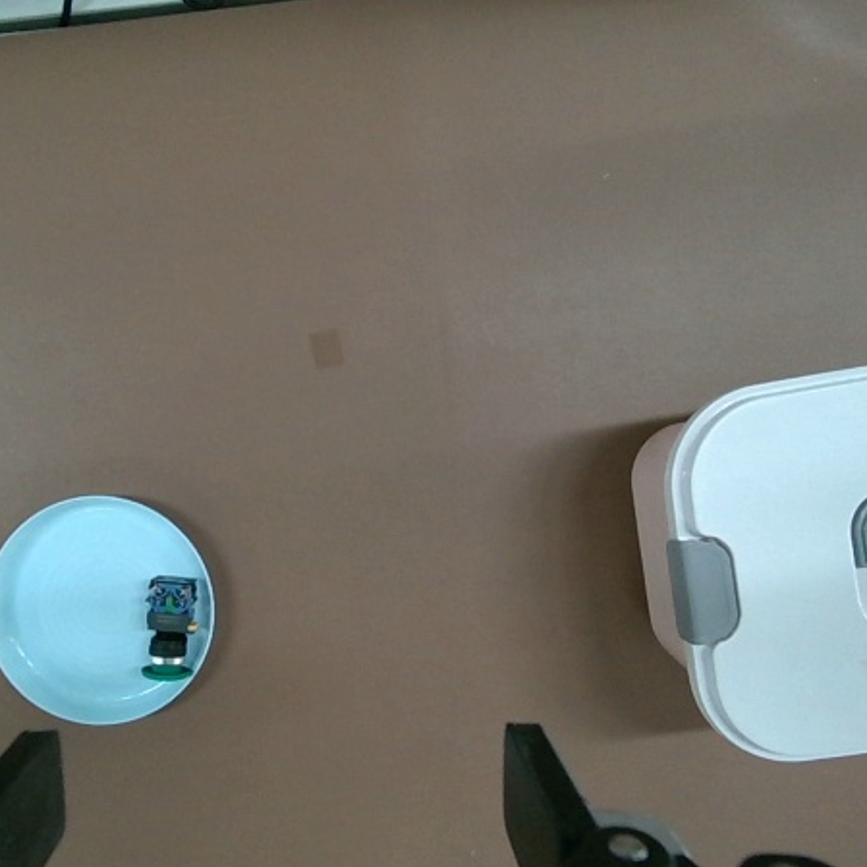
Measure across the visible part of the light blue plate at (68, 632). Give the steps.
True size ≈ 18.1 cm
Edges: (99, 497), (99, 723)
Size in the image = 723 − 497 = 226 px
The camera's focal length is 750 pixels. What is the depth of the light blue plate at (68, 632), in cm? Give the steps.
Distance = focal length × true size / size in the image = 750 × 18.1 / 226 = 60.1 cm
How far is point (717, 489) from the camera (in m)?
0.449
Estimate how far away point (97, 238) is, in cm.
60.1
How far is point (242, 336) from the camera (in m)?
0.603
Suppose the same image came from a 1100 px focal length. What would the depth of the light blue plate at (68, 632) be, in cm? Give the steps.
Distance = focal length × true size / size in the image = 1100 × 18.1 / 226 = 88.1 cm
